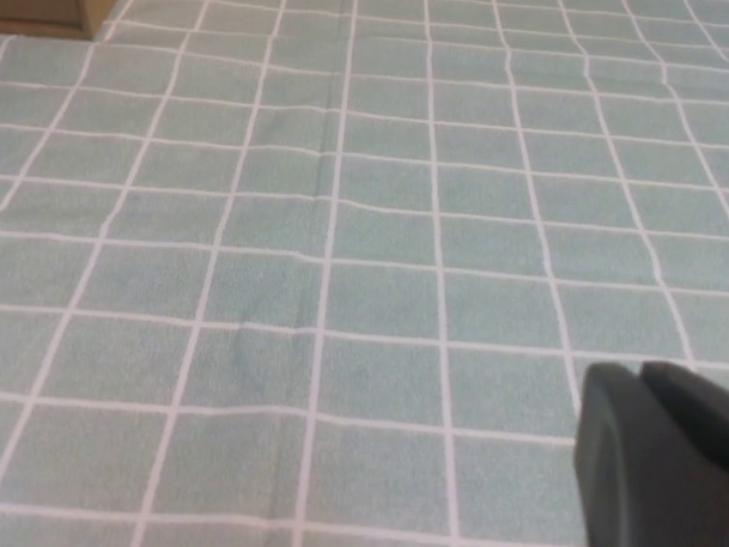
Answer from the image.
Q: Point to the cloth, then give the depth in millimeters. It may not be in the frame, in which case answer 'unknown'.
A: (x=338, y=125), 380 millimeters
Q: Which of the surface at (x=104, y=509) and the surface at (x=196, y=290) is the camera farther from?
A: the surface at (x=196, y=290)
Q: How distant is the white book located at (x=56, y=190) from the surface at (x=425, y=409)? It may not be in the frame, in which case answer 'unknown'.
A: unknown
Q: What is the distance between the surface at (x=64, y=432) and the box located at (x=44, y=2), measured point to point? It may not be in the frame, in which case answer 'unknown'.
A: 281 millimeters
